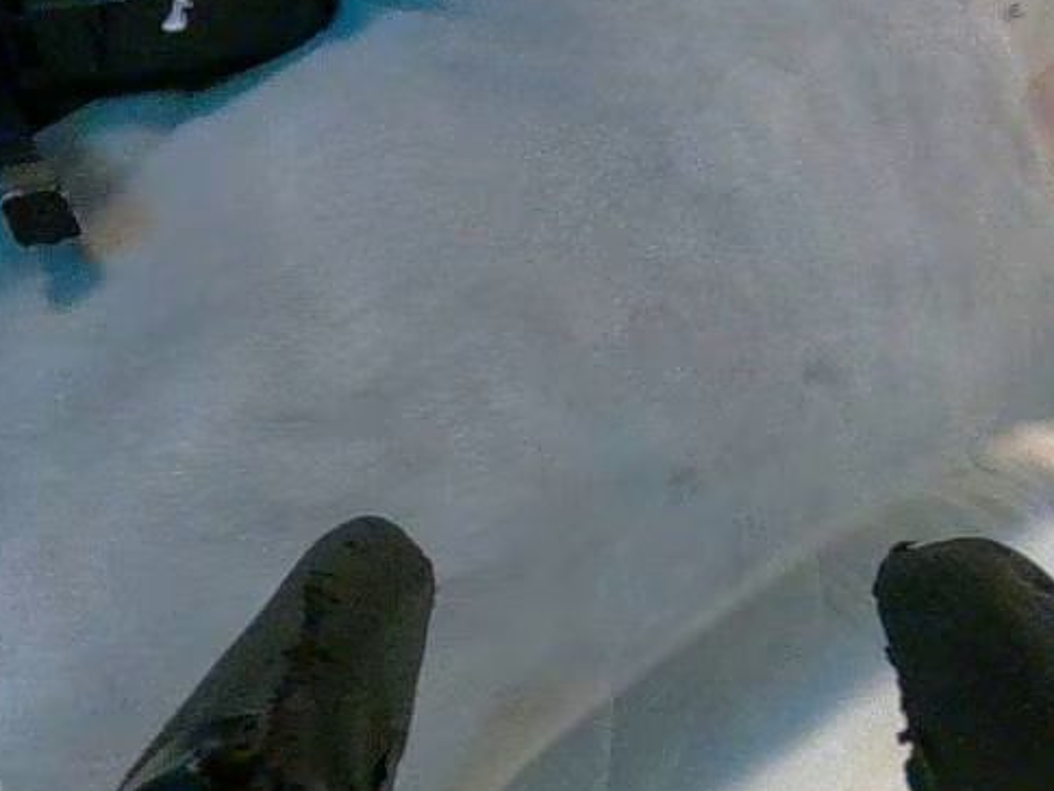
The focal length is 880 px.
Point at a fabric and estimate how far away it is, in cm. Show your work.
Pixel: (609, 287)
Edges: (313, 47), (627, 682)
Span in pixels = √((627 - 313)² + (682 - 47)²) = 708 px
True span ≈ 18.0 cm
Depth = focal length · true span / span in pixels = 880 · 18.0 / 708 = 22.4 cm
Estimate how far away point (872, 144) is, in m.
0.24
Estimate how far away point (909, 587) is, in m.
0.10
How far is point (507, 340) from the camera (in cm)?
21.1
